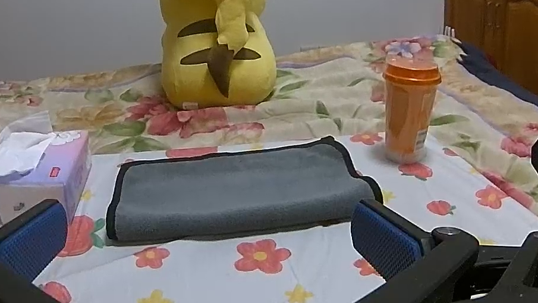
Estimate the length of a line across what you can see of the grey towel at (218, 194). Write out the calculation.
Actual span ≈ 30.5 cm
Endpoints: (108, 208), (370, 177)
Span in pixels = √((370 − 108)² + (208 − 177)²) = 264 px
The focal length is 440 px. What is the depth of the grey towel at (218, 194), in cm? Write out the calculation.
Distance from the camera = focal length × actual span / span in pixels = 440 × 30.5 / 264 = 50.8 cm
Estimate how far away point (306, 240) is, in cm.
44.1
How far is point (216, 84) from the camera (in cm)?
85.2
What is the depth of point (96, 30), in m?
1.860
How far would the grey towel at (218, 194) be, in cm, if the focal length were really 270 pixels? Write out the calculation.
Distance from the camera = focal length × actual span / span in pixels = 270 × 30.5 / 264 = 31.2 cm
